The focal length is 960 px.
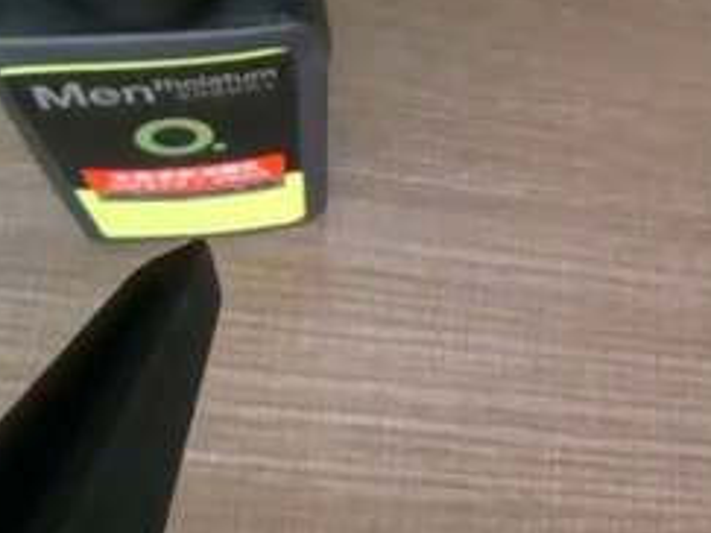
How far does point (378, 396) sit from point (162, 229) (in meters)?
0.071

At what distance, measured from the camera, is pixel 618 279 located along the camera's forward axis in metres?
0.274

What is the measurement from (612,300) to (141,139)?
13.8 cm

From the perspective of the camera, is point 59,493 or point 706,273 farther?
point 706,273

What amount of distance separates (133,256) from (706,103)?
17.7cm

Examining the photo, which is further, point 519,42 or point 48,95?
point 519,42

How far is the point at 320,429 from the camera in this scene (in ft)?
0.841

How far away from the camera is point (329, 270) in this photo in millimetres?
270

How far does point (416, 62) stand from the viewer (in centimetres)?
29.2

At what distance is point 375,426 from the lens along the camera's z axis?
0.257 m

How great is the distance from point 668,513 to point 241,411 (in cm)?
11.9

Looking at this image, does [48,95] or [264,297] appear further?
[264,297]

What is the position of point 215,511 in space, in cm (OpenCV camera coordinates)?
(-3.4, 6.2, 24.9)

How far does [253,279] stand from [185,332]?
0.494ft

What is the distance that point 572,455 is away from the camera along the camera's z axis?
0.257 meters

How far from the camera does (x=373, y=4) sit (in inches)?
11.70

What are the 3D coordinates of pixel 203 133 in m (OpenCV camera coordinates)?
(-0.031, -0.028, 0.210)

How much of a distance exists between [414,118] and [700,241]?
9.3cm

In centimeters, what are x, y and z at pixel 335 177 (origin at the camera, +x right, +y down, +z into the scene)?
(-0.5, -2.5, 27.9)

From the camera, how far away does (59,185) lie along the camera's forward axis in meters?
0.232

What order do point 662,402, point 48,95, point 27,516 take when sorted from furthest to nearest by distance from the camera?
1. point 662,402
2. point 48,95
3. point 27,516

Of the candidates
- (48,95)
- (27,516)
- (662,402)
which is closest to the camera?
(27,516)

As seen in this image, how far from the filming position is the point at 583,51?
0.297 metres
